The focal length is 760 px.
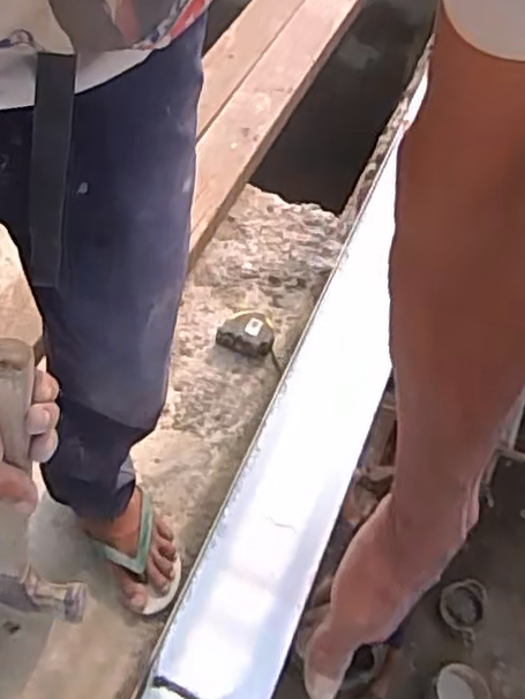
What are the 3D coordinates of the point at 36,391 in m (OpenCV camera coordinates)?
(-0.144, 0.025, 0.469)

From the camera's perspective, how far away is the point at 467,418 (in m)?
0.406

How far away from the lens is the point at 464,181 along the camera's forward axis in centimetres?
33.7

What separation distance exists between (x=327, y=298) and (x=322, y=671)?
0.985 ft

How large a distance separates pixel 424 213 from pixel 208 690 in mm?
333

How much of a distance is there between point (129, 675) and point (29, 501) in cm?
68.3

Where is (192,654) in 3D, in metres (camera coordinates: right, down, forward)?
(-0.049, 0.196, 0.517)

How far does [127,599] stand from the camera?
1126mm

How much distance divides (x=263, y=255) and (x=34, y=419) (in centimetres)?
109.7

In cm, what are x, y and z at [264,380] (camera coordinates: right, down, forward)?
(-0.2, 4.7, 136.7)

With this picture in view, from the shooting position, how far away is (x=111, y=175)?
0.554 meters

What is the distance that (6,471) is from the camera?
0.479 meters

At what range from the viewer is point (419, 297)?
1.336 feet

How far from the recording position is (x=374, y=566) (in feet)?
1.662

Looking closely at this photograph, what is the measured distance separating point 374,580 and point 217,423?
819mm

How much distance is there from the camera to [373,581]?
50.9 cm

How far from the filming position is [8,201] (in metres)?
0.590

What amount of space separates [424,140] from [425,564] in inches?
10.70
